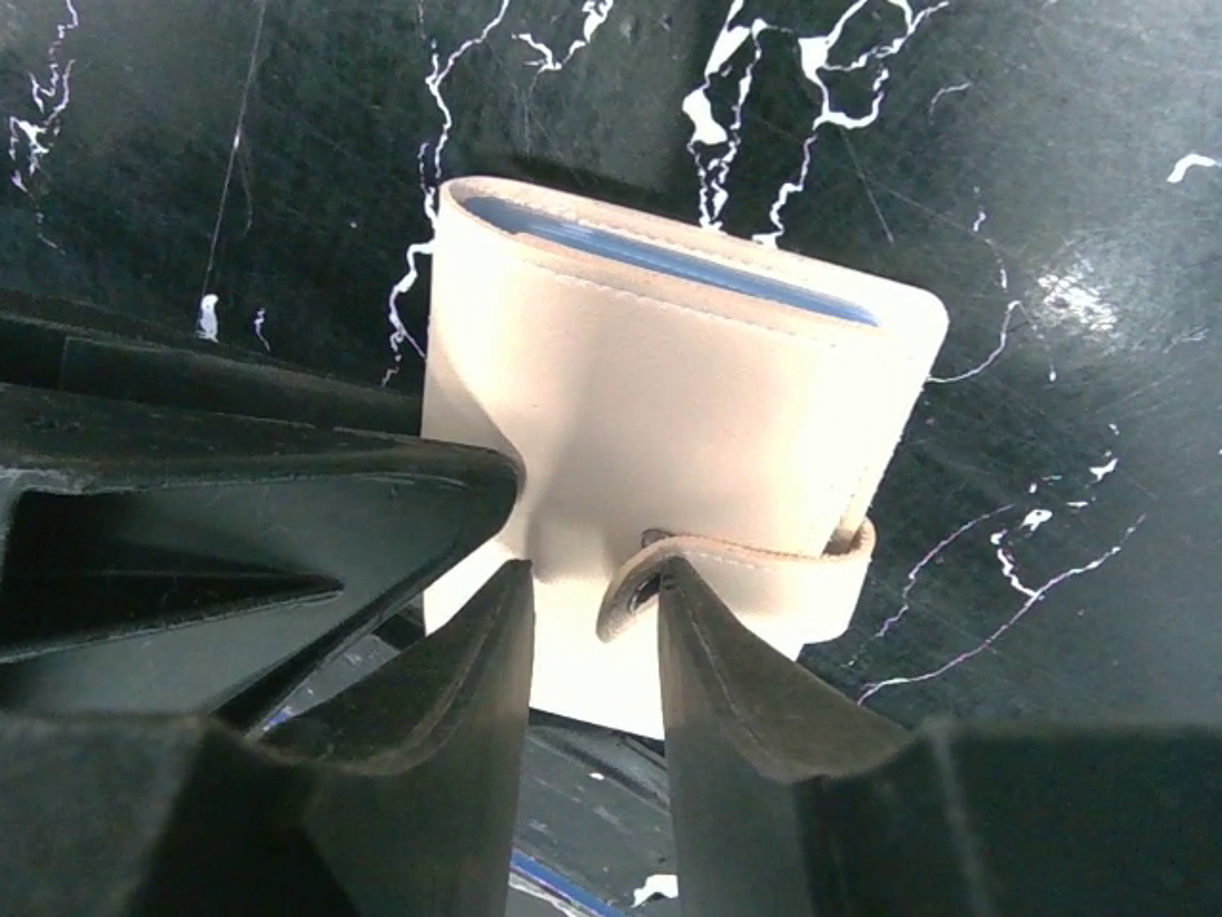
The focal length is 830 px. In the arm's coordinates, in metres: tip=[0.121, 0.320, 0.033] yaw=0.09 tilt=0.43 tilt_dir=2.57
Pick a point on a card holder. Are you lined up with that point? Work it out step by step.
Card holder: pixel (688, 367)
Where the gripper would land: (598, 561)
Error right in the picture ≈ 0.014 m
Error up in the picture ≈ 0.041 m
Picture right, in the arm's axes = (cos(yaw), sin(yaw)) = (cos(0.09), sin(0.09)) = (0.996, 0.090)
Picture up, in the arm's axes = (-sin(yaw), cos(yaw)) = (-0.090, 0.996)
Move = error right × picture right + error up × picture up = 0.014 × (0.996, 0.090) + 0.041 × (-0.090, 0.996) = (0.010, 0.042) m
Target = tip + move = (0.121, 0.320) + (0.010, 0.042) = (0.131, 0.362) m
Distance to move = √(0.010² + 0.042²) = 0.043 m
Lined up (within 0.02 m)? 0.043 ≥ 0.02, so no
